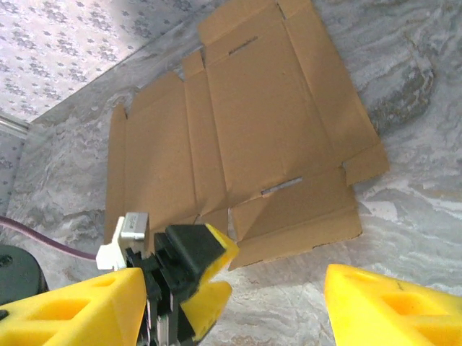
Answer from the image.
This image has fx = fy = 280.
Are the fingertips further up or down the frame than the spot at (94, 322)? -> up
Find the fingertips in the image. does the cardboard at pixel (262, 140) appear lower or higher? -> higher
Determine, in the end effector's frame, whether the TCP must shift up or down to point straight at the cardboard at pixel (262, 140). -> down
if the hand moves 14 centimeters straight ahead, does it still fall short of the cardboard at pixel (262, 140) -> yes
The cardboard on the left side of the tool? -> no
